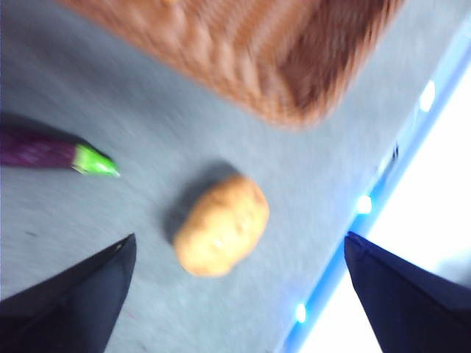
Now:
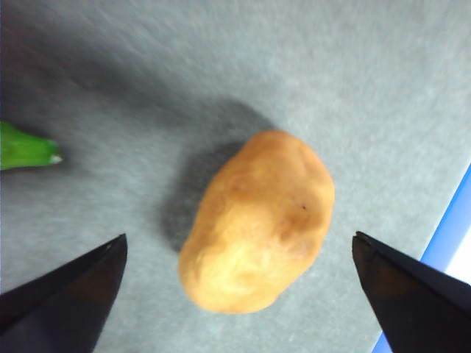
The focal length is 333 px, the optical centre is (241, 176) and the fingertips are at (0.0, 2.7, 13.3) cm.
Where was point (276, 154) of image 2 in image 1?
[240, 187]
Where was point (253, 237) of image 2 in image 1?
[223, 228]
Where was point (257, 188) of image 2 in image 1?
[228, 203]
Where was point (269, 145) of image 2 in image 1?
[237, 183]
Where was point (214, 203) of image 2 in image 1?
[204, 207]
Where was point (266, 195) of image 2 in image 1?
[232, 207]
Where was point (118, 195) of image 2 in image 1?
[142, 200]
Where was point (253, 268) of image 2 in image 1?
[220, 245]
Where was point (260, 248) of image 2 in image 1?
[225, 234]
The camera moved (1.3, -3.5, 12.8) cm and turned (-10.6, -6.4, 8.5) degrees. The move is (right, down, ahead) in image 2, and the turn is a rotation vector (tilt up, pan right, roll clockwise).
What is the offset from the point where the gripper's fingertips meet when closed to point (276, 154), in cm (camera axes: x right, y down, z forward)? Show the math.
Match in image 1: (240, 187)
Lens distortion: small
Without the rotation = (240, 187) rotated by (10.6, 6.4, -8.5) degrees = (275, 122)
Shift in y = 122 - 154 = -32 px
Pixels from centre = 122 - 176 = -54 px
Depth = (focal length * move down - pixels from centre * move ahead) / shift = (333 * (-3.5) - (-54) * 12.8) / (-32) = (-1165.5 - (-691.2)) / (-32) = -474.3 / (-32) = 14.8 cm
Right of the camera = (x - centre x) * depth / focal length = (276 - 241) * 14.8 / 333 = 1.6 cm
Down from the camera = (y - centre y) * depth / focal length = (154 - 176) * 14.8 / 333 = -1.0 cm
From the fingertips = (right, down, depth) - fingertips = (1.6, -1.0, 14.8) - (0.0, 2.7, 13.3) = (1.6, -3.7, 1.5) cm
Would closing now pinch that exact spot? no
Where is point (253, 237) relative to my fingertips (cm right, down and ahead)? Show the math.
Match in image 1: (223, 228)
Lens distortion: small
Without the rotation = (223, 228) rotated by (10.6, 6.4, -8.5) degrees = (263, 165)
Shift in y = 165 - 237 = -72 px
Pixels from centre = 165 - 176 = -11 px
Depth = (focal length * move down - pixels from centre * move ahead) / shift = (333 * (-3.5) - (-11) * 12.8) / (-72) = (-1165.5 - (-140.8)) / (-72) = -1024.7 / (-72) = 14.2 cm
Right of the camera = (x - centre x) * depth / focal length = (253 - 241) * 14.2 / 333 = 0.5 cm
Down from the camera = (y - centre y) * depth / focal length = (237 - 176) * 14.2 / 333 = 2.6 cm
From the fingertips = (right, down, depth) - fingertips = (0.5, 2.6, 14.2) - (0.0, 2.7, 13.3) = (0.5, -0.1, 0.9) cm
Would closing now pinch that exact spot? maybe
